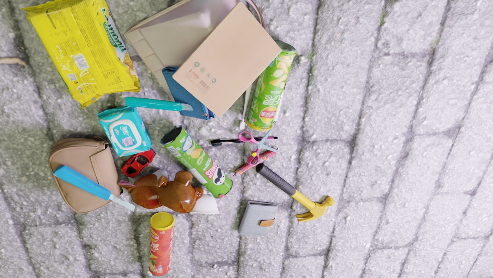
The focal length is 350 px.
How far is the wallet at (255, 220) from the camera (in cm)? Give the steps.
Edges: (261, 201), (252, 235)
Physical size ~ 11.1 cm
Size in pixels = sqrt((261 - 252)**2 + (235 - 201)**2) = 35 px
Depth = focal length * physical size / size in pixels = 350 * 11.1 / 35 = 111.0 cm
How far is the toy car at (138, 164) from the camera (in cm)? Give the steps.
Edges: (124, 174), (152, 148)
Physical size ~ 10.2 cm
Size in pixels = sqrt((152 - 124)**2 + (174 - 148)**2) = 38 px
Depth = focal length * physical size / size in pixels = 350 * 10.2 / 38 = 93.9 cm
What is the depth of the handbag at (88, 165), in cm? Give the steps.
Edges: (69, 137), (91, 211)
Physical size ~ 19.9 cm
Size in pixels = sqrt((91 - 69)**2 + (211 - 137)**2) = 77 px
Depth = focal length * physical size / size in pixels = 350 * 19.9 / 77 = 90.5 cm
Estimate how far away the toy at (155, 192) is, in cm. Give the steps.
Edges: (130, 197), (203, 190)
Physical size ~ 19.6 cm
Size in pixels = sqrt((203 - 130)**2 + (197 - 190)**2) = 73 px
Depth = focal length * physical size / size in pixels = 350 * 19.6 / 73 = 94.0 cm
